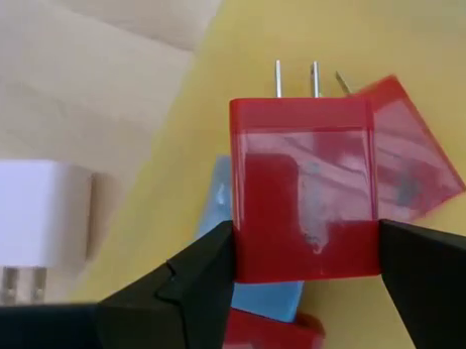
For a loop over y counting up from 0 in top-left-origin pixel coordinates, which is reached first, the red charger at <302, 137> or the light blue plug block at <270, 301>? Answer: the red charger
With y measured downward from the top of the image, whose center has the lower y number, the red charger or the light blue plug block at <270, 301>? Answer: the red charger
